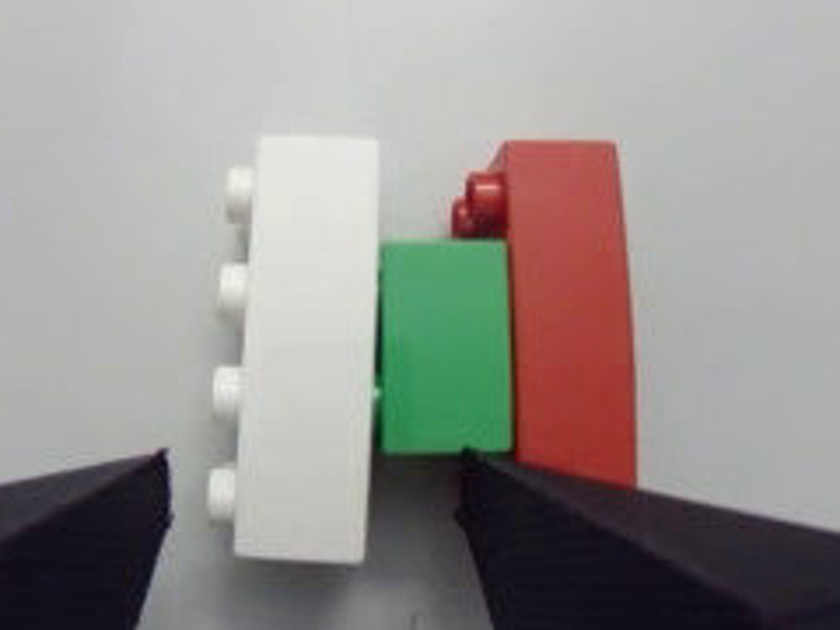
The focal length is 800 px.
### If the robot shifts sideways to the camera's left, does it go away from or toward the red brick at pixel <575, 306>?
away from

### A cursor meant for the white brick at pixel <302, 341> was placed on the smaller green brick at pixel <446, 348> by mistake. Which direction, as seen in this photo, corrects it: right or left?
left

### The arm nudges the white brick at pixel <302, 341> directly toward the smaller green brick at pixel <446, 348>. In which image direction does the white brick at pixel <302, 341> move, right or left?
right

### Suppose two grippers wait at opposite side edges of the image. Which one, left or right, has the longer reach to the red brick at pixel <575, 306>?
left

